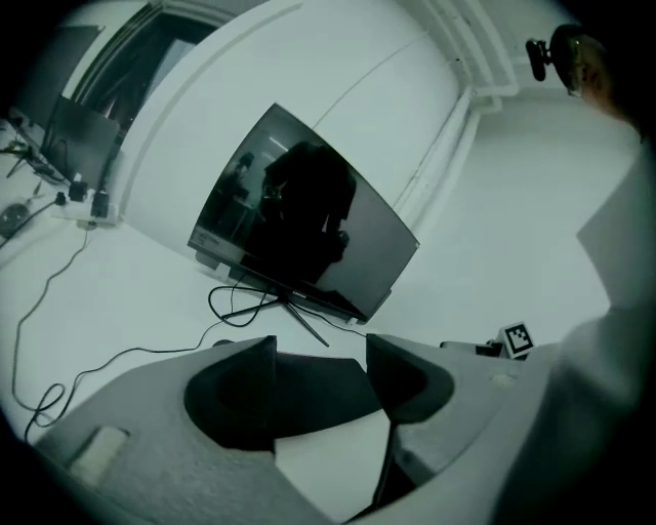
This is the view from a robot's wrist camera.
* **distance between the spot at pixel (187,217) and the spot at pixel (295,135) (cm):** 44.5
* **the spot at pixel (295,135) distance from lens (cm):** 28.1
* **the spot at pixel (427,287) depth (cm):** 84.7
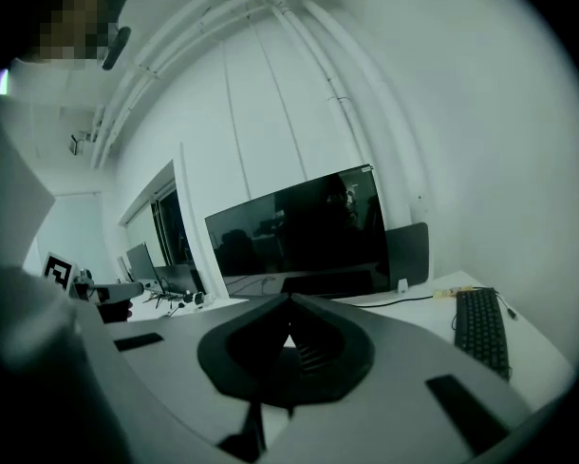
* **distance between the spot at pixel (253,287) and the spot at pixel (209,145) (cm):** 85.9
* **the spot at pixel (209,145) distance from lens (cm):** 74.7
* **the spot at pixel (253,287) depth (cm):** 53.0
